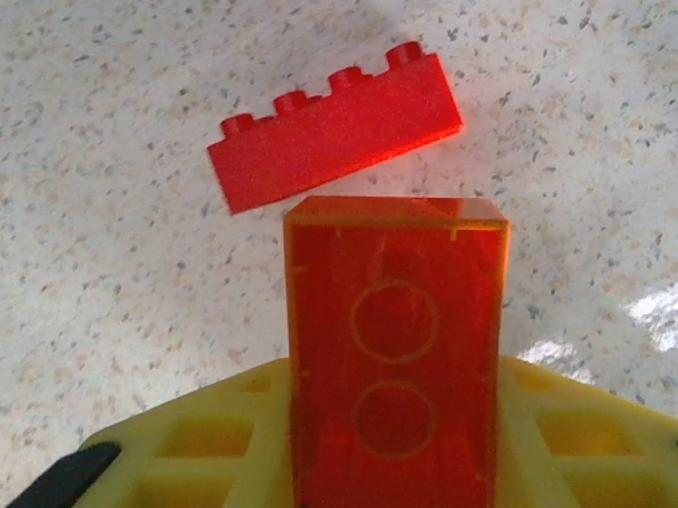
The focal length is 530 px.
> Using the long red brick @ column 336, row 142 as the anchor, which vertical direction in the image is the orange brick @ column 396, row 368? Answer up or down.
down
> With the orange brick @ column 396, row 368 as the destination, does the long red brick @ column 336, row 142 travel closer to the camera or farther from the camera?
closer
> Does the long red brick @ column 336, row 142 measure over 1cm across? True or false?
true
